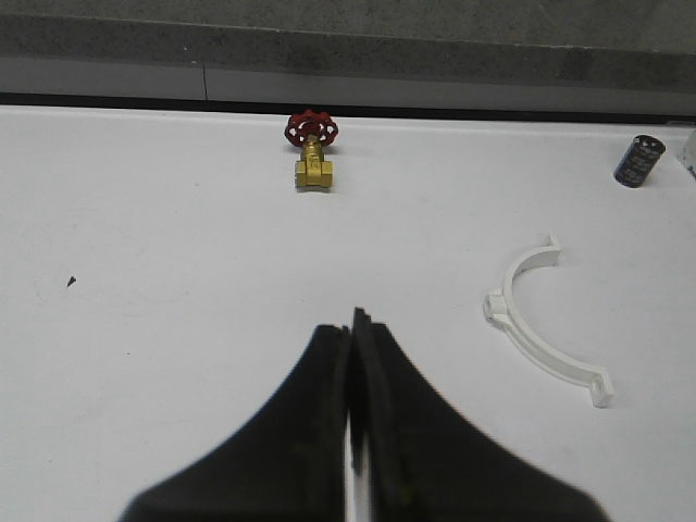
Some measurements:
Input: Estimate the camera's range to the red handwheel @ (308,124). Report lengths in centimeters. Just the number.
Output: 51.5
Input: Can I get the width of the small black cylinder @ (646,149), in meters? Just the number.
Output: 0.028
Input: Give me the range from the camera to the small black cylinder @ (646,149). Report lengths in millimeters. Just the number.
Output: 514
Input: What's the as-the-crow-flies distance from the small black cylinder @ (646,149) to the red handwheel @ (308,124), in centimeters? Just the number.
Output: 32.4
